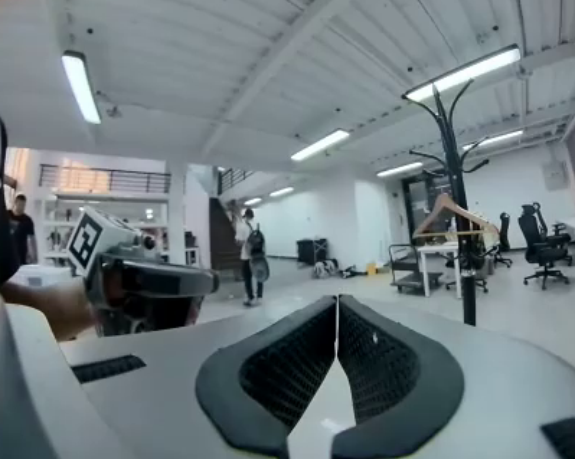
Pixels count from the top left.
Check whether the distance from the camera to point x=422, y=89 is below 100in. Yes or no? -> Yes
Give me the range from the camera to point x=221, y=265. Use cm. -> 575.3cm
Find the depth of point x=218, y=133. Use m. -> 3.035m
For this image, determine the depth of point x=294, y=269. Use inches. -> 232.9in
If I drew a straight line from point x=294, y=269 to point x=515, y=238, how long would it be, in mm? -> 5719mm
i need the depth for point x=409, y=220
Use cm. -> 499.4cm
